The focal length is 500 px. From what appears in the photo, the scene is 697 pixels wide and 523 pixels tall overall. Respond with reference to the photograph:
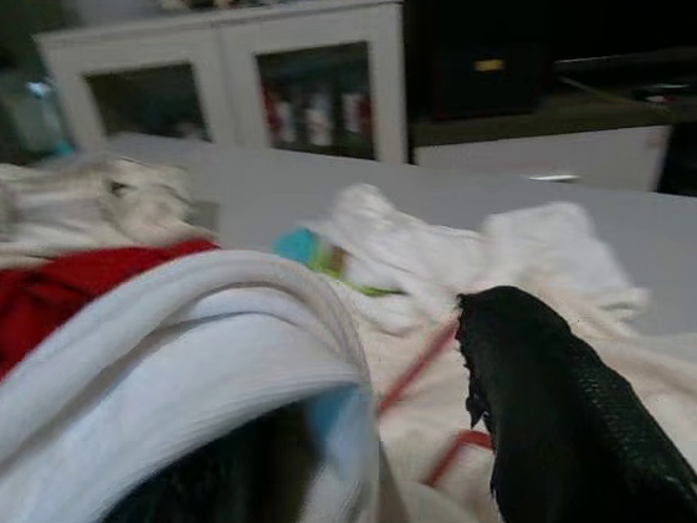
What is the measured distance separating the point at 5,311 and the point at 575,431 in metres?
0.383

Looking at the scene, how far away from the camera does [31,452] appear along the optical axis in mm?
62

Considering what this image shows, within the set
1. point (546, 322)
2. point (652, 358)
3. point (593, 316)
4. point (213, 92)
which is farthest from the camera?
point (213, 92)

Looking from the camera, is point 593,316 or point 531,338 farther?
point 593,316

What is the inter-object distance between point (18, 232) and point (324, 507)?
447 millimetres

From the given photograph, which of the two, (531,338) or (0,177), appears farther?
(0,177)

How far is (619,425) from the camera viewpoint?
6.3cm

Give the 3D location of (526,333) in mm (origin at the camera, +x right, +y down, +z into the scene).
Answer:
(29, 12, 83)

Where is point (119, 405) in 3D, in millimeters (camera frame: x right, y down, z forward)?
(-29, 18, 62)

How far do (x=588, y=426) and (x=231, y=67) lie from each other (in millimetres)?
1159

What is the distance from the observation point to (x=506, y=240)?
44.5 centimetres

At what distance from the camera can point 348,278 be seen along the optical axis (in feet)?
1.307

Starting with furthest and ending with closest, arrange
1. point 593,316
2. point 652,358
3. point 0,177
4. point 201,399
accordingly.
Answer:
point 0,177
point 593,316
point 652,358
point 201,399

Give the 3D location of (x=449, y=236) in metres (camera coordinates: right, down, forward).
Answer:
(0.087, -0.021, 0.433)

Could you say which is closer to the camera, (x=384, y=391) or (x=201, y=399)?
(x=201, y=399)

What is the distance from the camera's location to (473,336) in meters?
0.095

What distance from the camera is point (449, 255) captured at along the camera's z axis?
16.37 inches

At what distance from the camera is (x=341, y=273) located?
405 millimetres

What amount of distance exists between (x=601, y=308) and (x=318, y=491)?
0.346 m

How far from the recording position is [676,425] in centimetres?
24.3

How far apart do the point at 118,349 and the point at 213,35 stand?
1.135 m

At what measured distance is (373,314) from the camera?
1.208 feet

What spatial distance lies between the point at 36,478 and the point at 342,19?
3.650 feet
